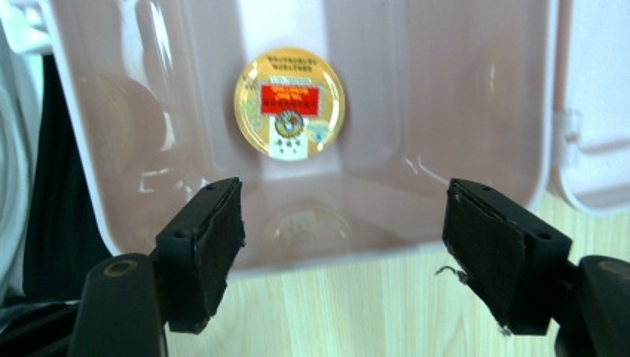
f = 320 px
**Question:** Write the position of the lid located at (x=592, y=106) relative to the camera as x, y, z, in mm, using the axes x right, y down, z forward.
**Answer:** (133, -34, 153)

